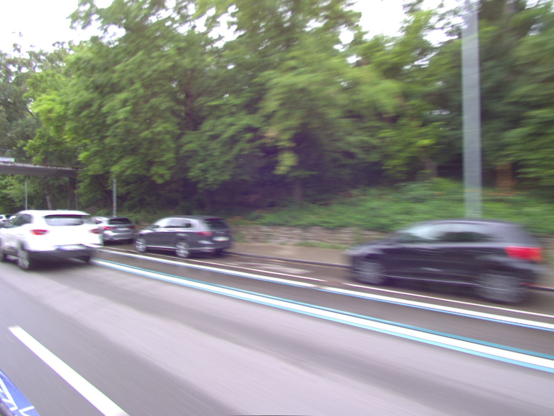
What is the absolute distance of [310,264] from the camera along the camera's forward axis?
10.8 metres

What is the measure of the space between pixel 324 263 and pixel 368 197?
6.84 meters

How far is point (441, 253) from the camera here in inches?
262

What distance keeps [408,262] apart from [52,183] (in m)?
38.9

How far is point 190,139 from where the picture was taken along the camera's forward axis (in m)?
16.5

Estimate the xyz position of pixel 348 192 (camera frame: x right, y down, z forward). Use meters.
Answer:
(3.75, -0.78, 18.17)

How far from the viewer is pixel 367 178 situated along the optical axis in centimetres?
1961

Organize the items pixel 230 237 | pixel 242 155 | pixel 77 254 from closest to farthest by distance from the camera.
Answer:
1. pixel 77 254
2. pixel 230 237
3. pixel 242 155

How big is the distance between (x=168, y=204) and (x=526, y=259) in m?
23.4

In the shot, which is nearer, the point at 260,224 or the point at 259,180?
the point at 260,224

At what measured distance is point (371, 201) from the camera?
1509 cm

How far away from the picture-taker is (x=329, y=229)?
1432cm

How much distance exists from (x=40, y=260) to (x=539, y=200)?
48.7ft

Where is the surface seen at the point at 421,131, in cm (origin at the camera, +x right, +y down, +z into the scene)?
(644, -332, 1549)

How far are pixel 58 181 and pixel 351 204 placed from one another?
1329 inches

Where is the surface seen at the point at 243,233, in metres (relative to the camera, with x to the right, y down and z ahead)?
(-1.68, 1.23, 17.23)

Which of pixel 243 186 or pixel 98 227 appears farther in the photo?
pixel 243 186

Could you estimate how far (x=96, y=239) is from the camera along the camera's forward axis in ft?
28.9

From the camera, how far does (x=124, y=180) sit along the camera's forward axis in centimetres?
1632

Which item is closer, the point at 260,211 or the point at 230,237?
the point at 230,237

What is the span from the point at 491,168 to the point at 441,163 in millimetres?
5322

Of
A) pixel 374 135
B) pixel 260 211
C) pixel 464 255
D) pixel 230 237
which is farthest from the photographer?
pixel 260 211

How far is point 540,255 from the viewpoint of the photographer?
5905 mm
